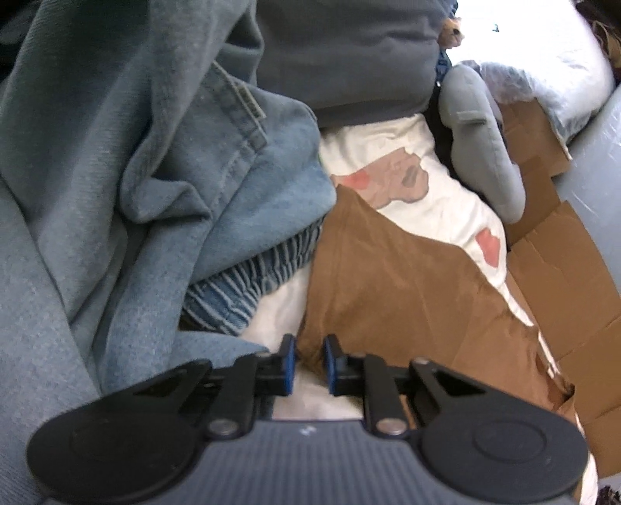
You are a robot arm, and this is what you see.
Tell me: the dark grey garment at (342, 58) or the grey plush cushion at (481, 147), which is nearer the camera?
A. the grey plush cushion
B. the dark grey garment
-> B.
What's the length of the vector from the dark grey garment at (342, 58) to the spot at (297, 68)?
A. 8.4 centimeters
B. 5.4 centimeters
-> B.
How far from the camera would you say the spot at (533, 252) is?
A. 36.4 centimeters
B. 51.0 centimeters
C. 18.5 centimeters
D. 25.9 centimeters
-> B.
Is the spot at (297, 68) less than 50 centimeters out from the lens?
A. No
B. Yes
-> B.
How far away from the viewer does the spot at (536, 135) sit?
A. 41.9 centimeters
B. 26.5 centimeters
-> A.
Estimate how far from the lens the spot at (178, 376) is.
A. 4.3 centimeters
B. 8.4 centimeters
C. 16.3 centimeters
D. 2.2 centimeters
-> B.
